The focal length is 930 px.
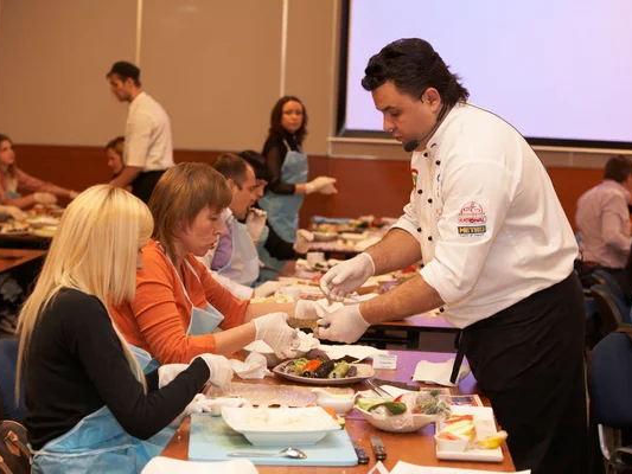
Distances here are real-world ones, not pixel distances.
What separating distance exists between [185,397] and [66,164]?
22.4 feet

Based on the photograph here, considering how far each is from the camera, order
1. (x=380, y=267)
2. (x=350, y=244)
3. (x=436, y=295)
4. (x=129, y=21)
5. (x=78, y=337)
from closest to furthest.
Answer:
(x=78, y=337) → (x=436, y=295) → (x=380, y=267) → (x=350, y=244) → (x=129, y=21)

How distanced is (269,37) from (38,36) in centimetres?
213

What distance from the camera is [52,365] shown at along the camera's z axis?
199cm

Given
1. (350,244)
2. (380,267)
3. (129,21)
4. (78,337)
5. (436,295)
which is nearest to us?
(78,337)

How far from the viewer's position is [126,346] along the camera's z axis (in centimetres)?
204

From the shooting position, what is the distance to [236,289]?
3880 mm

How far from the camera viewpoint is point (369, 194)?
27.2 feet

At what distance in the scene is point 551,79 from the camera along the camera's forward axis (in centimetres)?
812

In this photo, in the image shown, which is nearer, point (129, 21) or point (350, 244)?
point (350, 244)

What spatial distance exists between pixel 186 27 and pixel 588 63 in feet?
11.6

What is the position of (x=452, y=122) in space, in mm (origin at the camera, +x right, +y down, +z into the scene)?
(373, -313, 2547)

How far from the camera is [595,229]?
6604mm

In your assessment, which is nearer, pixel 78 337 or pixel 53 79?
pixel 78 337

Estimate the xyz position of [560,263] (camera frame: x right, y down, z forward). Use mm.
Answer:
(662, 72, 2531)

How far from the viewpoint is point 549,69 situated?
8124 millimetres

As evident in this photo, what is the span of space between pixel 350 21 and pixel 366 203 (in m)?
1.59

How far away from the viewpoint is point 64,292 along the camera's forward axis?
1.97m

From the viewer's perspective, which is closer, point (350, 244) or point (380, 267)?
point (380, 267)

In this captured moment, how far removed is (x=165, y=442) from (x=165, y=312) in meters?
0.34

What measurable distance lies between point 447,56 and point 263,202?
276cm

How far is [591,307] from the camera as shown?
5.54 m

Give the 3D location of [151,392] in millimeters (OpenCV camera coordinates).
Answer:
(-362, 342, 2036)
